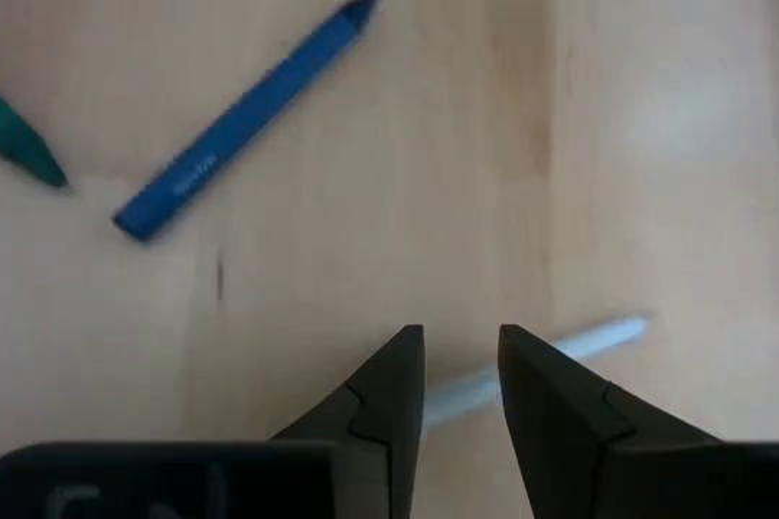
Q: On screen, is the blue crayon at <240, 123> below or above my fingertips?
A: Above
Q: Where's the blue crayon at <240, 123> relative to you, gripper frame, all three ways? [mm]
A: Left 52 millimeters, up 48 millimeters and forward 14 millimeters
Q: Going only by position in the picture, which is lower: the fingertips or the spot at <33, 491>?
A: The spot at <33, 491>
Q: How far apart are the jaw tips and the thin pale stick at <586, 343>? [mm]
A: Roughly 43 millimeters
